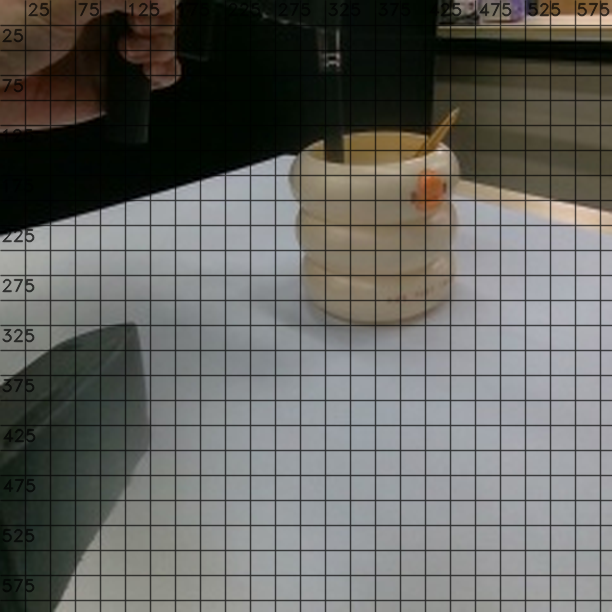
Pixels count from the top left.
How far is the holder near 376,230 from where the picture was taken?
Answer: 0.313 m
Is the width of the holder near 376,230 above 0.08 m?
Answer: Yes
